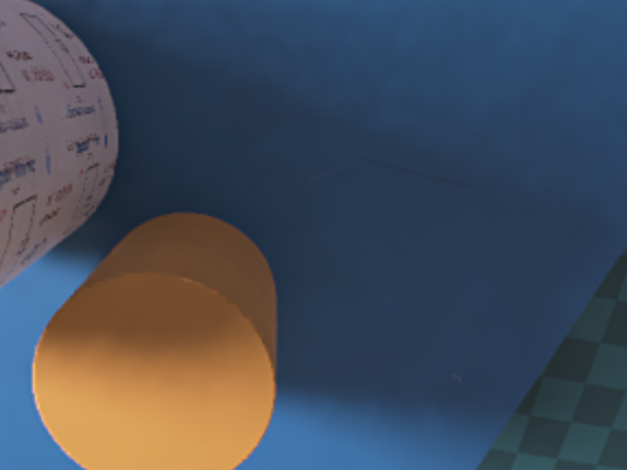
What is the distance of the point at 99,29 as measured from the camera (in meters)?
0.208

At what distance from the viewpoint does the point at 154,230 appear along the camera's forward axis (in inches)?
7.77

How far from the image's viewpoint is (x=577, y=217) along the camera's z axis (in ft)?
0.746

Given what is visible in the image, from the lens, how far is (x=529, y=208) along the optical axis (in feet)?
0.741

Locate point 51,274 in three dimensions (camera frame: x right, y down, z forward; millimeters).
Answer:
(-85, 13, 222)

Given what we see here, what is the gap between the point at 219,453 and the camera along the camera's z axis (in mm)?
162

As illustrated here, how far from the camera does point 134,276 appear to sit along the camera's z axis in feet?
0.498

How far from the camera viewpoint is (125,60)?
21.0 cm

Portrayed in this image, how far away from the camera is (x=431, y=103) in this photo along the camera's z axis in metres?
0.217
